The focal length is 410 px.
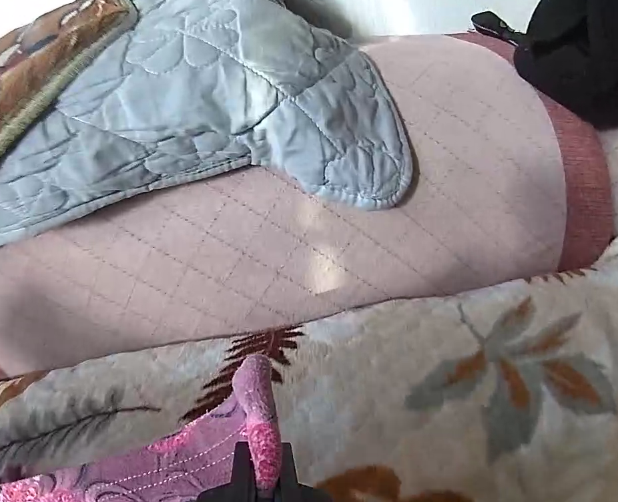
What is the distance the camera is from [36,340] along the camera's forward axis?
0.340m

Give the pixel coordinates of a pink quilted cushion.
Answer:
(283, 243)

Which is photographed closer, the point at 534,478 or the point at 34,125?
the point at 534,478

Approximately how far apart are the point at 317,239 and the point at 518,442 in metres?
0.211

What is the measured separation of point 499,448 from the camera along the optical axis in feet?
0.666

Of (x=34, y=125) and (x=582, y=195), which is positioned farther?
(x=582, y=195)

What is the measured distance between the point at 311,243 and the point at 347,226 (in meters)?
0.032

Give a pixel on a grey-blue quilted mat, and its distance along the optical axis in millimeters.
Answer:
(183, 90), 242 millimeters

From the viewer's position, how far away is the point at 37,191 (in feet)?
0.800

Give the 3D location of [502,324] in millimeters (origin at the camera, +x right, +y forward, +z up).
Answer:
(155, 299, -50)

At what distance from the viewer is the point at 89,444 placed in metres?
0.242

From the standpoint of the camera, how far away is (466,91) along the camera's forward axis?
343 millimetres

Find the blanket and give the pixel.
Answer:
(550, 390)

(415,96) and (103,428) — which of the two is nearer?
(103,428)

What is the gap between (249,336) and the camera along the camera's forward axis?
342mm

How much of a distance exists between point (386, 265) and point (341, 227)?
0.166 feet

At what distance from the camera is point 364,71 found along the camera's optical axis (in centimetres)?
32.2

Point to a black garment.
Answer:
[616, 23]

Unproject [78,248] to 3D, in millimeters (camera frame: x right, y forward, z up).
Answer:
(-196, 317, 10)

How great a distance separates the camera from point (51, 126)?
22.9 cm

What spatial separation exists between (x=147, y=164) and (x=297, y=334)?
0.577 feet
